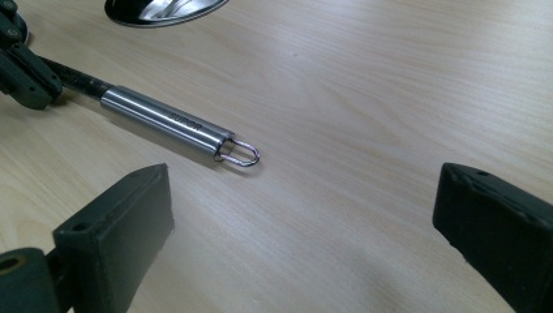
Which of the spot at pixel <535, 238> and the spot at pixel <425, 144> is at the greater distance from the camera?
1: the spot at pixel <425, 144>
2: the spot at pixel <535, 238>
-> 1
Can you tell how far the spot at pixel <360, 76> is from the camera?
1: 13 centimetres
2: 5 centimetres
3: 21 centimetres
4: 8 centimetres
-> 3
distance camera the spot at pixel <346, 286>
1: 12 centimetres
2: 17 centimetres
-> 1
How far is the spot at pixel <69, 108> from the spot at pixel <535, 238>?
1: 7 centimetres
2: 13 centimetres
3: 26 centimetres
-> 3
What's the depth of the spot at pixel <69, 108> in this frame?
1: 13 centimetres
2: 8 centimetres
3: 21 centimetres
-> 3
